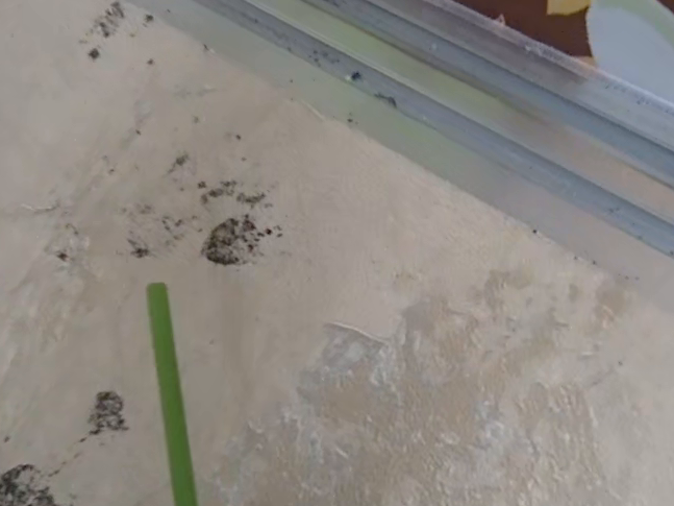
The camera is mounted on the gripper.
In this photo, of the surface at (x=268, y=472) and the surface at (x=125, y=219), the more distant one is the surface at (x=125, y=219).
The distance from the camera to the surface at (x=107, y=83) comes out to 24.9 centimetres.
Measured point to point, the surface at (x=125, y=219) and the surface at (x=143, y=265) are 1.7 centimetres apart.
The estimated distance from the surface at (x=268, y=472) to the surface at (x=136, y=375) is 4.9 centimetres.
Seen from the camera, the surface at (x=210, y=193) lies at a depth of 22.4 centimetres.
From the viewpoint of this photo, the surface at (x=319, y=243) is 21.0 centimetres away.
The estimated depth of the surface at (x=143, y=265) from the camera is 22.0 centimetres.
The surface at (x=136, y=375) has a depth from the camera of 20.7 centimetres.
